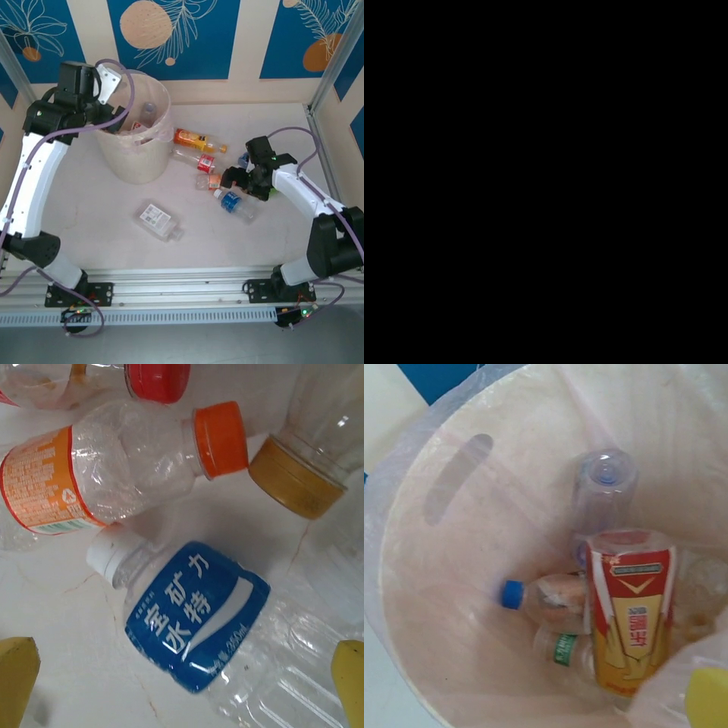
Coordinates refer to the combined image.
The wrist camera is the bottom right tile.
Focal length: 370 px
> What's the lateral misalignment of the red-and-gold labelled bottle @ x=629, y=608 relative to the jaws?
10.4 cm to the right
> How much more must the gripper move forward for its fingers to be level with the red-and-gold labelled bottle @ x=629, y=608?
17.8 cm
